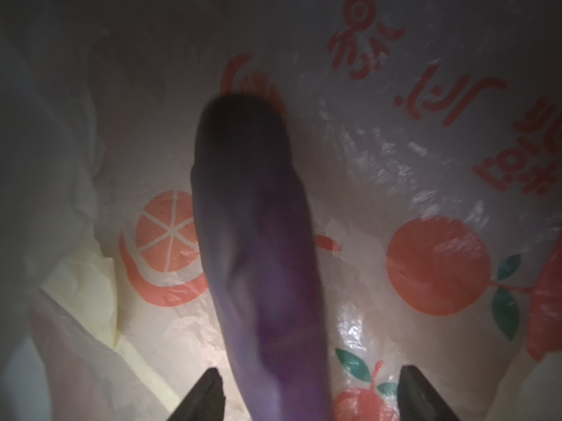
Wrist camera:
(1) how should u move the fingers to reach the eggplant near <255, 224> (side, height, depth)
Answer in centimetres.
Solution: left: 2.0, up: 2.5 and forward: 4.7
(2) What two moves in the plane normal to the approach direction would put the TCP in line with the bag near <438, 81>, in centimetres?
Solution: right: 4.6 and up: 7.5
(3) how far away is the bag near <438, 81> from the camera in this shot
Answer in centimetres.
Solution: 10.9
